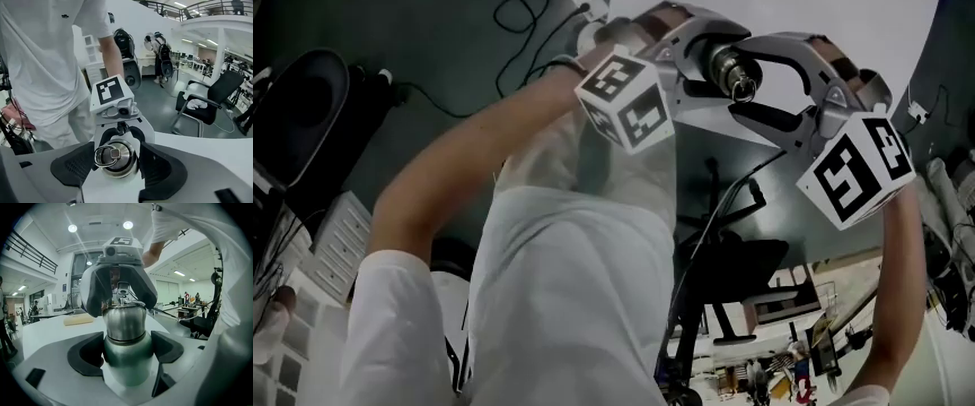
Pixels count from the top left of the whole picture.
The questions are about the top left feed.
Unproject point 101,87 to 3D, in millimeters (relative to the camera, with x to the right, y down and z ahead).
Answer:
(-52, -29, 152)

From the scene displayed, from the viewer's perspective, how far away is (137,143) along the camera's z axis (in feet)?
0.735

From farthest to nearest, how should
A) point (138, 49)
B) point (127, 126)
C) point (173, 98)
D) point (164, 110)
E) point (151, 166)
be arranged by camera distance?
point (138, 49)
point (173, 98)
point (164, 110)
point (127, 126)
point (151, 166)

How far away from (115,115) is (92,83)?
2554mm

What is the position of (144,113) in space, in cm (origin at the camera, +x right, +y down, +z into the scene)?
(34.9, 22.7, 146.3)

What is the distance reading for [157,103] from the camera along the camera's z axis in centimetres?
166.5

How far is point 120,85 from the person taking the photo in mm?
151

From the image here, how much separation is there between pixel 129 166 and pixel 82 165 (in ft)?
0.178

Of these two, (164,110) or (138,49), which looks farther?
(138,49)

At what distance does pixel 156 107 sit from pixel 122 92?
1.548m

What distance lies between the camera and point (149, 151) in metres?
0.072

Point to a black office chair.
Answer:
(223,87)

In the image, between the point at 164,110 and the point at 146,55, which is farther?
the point at 146,55

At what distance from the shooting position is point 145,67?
2.621 metres

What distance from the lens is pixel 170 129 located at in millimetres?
1155

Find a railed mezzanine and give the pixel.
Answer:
(225, 2)

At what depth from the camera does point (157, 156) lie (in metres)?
0.061

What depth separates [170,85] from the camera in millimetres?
2263
